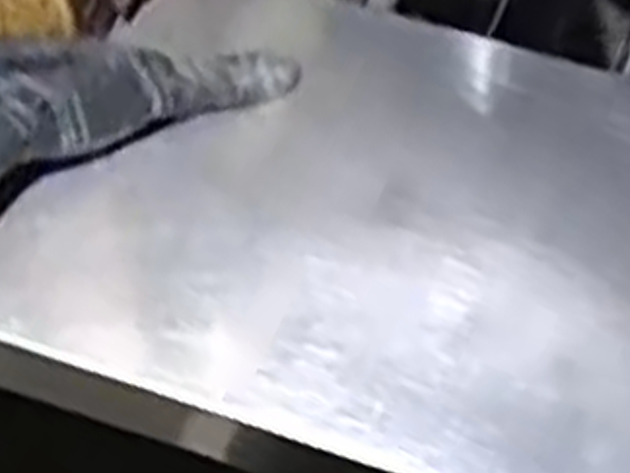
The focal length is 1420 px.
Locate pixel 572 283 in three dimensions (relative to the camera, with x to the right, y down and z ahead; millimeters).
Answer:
(99, 18, 549)

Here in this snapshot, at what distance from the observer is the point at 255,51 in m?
0.611

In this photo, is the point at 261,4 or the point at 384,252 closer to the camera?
the point at 384,252

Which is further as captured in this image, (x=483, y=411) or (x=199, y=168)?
(x=199, y=168)

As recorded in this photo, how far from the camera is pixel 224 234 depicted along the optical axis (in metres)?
0.565

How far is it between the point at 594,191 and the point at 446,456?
0.133 meters

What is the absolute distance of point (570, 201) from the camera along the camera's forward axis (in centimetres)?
57.0

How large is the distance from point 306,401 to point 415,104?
14.8cm

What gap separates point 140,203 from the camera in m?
0.572

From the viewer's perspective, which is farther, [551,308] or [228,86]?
[228,86]

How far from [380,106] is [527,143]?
0.063 metres

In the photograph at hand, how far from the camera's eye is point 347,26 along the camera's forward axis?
2.074 feet

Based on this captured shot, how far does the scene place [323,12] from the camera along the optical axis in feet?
2.078

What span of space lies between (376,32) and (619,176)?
0.126 meters

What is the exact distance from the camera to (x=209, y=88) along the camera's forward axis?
59.7 centimetres

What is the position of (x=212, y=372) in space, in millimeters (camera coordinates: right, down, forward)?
(-38, 51, 528)

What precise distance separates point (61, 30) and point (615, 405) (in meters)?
0.265

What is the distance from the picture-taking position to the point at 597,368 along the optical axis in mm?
532

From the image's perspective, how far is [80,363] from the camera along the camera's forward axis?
0.531 meters

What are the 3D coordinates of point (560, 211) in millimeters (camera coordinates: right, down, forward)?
(97, -10, 567)

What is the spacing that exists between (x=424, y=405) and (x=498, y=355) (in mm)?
35
